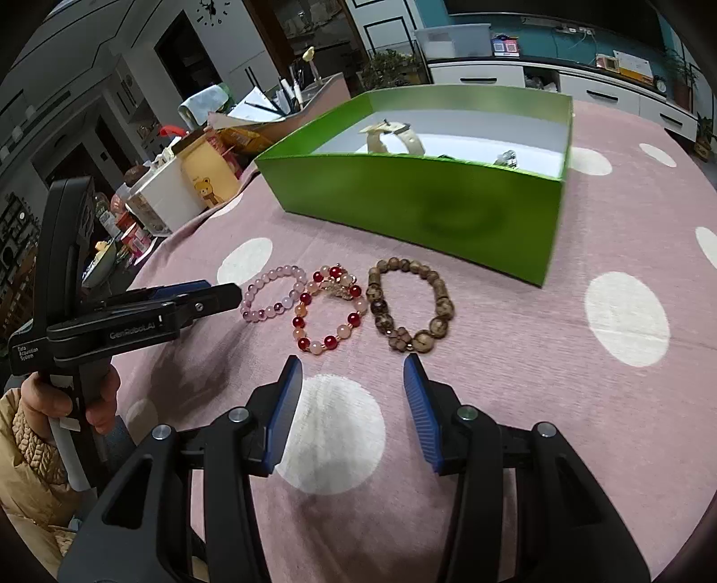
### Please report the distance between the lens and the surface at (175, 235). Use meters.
Roughly 0.365 m.

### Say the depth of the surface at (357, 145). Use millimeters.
Roughly 345 mm.

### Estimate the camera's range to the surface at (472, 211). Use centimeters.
Roughly 13.8 cm.

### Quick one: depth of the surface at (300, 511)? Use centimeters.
Roughly 10.8 cm.

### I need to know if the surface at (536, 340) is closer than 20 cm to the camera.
Yes.

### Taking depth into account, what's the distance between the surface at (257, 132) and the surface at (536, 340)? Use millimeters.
Roughly 547 mm.

